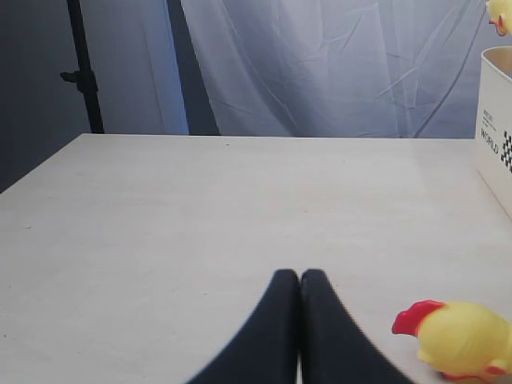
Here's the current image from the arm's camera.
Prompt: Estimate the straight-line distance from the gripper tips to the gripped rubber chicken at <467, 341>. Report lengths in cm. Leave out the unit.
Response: 21.8

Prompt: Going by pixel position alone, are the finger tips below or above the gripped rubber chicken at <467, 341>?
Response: above

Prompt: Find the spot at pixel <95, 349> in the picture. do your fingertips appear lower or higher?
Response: higher

